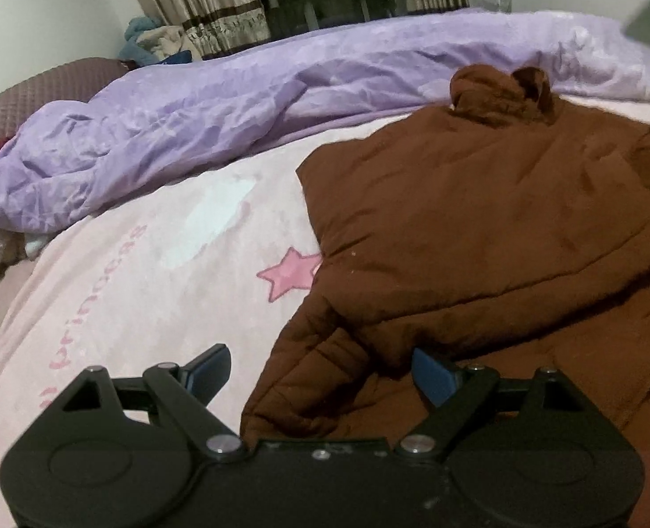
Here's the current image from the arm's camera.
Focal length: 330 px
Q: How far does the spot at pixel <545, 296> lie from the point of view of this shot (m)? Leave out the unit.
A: 0.137
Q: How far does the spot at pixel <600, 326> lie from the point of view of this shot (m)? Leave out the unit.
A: 0.124
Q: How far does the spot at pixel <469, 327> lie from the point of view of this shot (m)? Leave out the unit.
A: 0.142
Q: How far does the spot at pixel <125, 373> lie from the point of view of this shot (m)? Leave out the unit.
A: 0.208
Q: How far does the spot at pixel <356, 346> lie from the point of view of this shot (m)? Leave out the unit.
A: 0.152
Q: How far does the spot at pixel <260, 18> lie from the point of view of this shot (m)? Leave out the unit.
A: 1.723
